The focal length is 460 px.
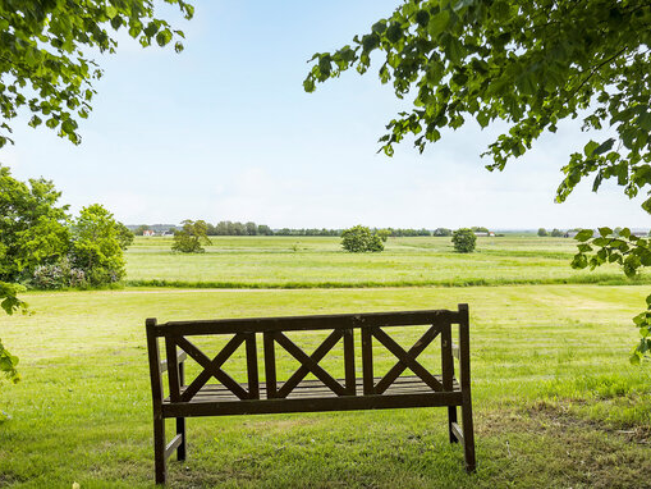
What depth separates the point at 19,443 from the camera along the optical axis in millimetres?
4660

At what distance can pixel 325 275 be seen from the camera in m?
34.6

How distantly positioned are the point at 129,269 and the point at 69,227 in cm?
819

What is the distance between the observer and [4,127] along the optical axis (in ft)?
16.2

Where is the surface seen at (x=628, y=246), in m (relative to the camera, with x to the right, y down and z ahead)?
(2.33, 0.02, 3.49)

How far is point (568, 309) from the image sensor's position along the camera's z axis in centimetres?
1737

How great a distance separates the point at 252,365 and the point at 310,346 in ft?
24.3

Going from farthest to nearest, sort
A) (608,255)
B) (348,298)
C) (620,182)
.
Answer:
(348,298) → (608,255) → (620,182)

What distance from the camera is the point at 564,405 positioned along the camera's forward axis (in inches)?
205

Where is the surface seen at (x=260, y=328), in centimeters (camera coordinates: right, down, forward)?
(-52, 68, 375)

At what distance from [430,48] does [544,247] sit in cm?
5912

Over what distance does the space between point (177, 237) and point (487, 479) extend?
54.0 m

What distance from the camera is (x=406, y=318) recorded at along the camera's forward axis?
3708 mm

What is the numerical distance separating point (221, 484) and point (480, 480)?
2034mm

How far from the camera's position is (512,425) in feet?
15.4

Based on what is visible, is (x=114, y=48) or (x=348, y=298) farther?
(x=348, y=298)

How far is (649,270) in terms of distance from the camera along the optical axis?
32577 millimetres

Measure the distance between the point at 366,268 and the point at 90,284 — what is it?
69.0 feet

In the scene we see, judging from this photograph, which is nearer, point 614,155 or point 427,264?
point 614,155

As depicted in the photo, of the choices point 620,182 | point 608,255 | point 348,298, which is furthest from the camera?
point 348,298

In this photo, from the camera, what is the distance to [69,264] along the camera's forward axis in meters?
29.5

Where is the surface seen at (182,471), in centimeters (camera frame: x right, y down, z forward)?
(-123, 195, 401)

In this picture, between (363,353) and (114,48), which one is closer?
(363,353)
